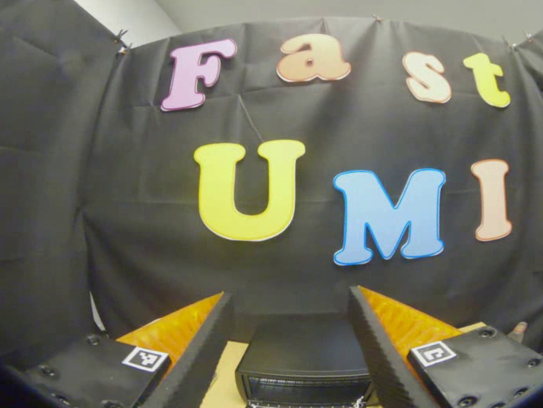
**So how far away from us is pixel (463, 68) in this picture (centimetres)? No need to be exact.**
63 cm

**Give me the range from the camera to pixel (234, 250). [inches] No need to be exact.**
30 in

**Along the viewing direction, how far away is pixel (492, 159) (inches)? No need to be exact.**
24 in

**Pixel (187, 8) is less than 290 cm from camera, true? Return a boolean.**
True

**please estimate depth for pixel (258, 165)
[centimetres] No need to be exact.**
77 cm

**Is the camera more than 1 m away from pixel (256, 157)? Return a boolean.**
False

